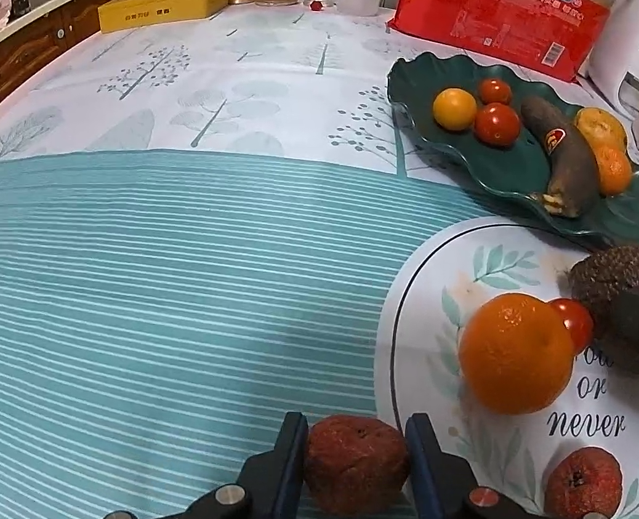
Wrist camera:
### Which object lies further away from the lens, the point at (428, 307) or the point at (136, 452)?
point at (428, 307)

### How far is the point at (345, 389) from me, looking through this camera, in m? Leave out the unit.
0.131

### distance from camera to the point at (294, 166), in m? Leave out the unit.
0.210

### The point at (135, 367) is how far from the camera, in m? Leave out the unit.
0.130

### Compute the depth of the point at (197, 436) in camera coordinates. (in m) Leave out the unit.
0.116

